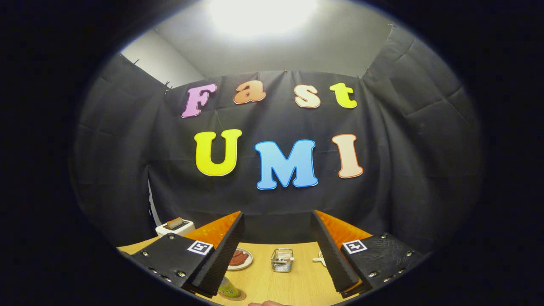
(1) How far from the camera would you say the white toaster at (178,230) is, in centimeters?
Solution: 42.2 centimeters.
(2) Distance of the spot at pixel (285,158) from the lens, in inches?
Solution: Around 29.7 inches.
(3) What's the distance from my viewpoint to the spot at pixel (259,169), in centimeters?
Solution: It's about 75.5 centimeters away.
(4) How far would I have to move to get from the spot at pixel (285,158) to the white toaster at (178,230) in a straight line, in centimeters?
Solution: Around 69.4 centimeters.
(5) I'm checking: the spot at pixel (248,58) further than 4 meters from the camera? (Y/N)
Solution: N
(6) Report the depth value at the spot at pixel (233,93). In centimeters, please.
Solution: Approximately 87.3 centimeters.
